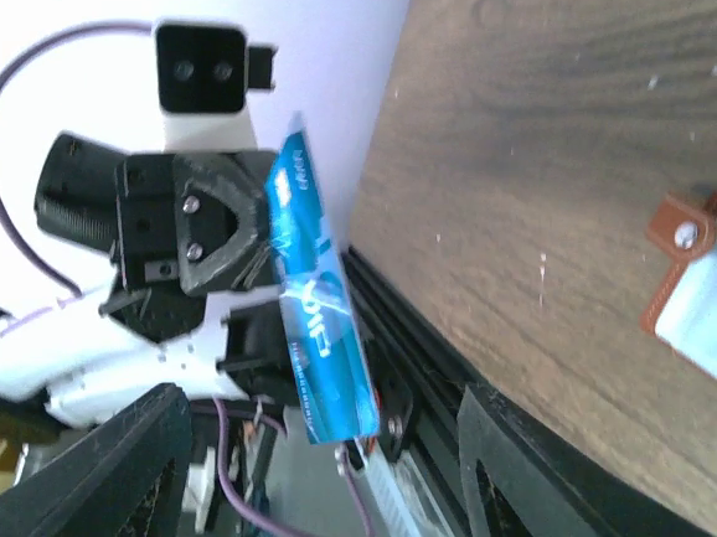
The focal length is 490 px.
**gripper needs to avoid the card holder located at (680, 314) — move left or right?**
left

**The card holder located at (680, 314) is the destination. Which way should the bright blue credit card be pushed: left or right?**
right

**What depth direction, closer to the camera or farther from it, takes the card holder located at (680, 314) to the bright blue credit card?**
closer

